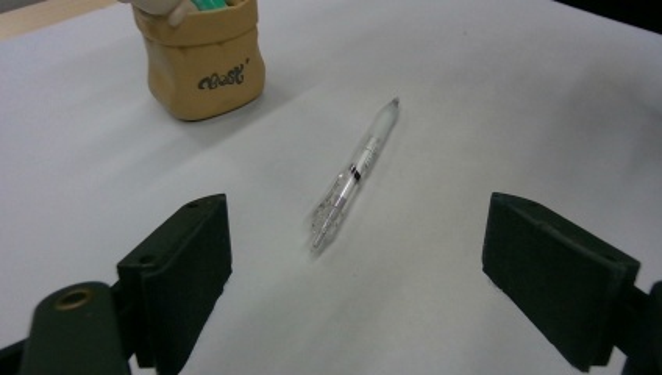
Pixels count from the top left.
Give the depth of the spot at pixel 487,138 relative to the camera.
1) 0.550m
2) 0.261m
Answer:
2
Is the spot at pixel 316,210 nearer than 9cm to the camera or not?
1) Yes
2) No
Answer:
2
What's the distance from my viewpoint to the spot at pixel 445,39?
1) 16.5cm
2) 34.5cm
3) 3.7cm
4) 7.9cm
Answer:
2
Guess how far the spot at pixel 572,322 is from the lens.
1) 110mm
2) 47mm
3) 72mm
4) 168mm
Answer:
3
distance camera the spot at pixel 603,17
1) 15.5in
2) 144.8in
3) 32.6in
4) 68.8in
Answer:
1
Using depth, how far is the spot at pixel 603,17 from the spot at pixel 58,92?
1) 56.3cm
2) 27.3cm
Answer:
1
